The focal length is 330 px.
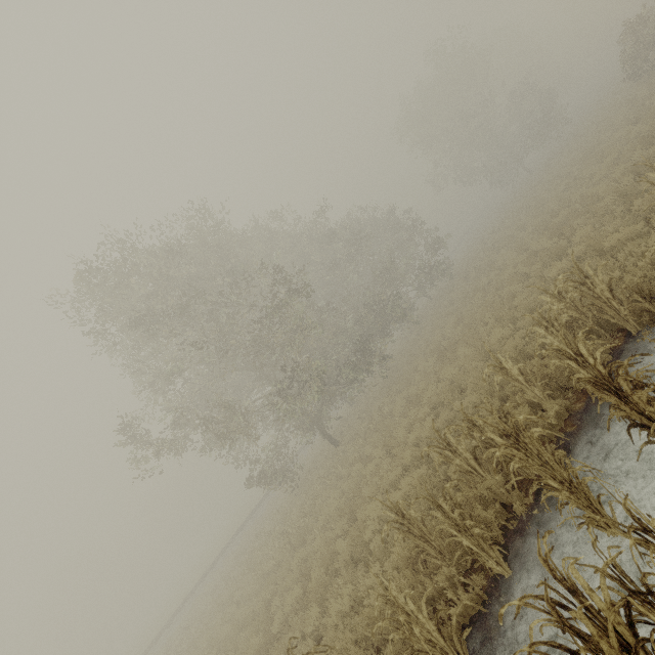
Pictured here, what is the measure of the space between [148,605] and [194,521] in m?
25.2

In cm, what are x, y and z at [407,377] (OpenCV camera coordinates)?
(428, 265, 1745)

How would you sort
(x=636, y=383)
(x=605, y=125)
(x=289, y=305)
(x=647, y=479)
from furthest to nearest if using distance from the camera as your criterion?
(x=605, y=125) > (x=289, y=305) > (x=647, y=479) > (x=636, y=383)

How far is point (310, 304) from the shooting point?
69.1 ft

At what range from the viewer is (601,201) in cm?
1165

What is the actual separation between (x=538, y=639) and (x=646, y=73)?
34.4 metres

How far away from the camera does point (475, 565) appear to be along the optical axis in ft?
16.5

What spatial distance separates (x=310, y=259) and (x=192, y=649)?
76.8 ft

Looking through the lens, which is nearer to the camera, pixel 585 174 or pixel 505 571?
pixel 505 571

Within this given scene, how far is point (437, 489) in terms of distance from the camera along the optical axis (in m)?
7.59

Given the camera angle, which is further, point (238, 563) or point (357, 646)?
point (238, 563)

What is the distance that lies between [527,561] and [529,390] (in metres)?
3.03

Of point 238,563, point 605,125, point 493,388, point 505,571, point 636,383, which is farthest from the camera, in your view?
point 605,125

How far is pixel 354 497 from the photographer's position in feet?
40.4

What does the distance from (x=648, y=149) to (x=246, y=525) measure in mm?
34532

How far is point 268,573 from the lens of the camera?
14.4 m

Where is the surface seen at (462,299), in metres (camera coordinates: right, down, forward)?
(8.31, -1.74, 20.22)

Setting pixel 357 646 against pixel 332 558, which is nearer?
pixel 357 646

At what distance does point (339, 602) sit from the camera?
7312 millimetres
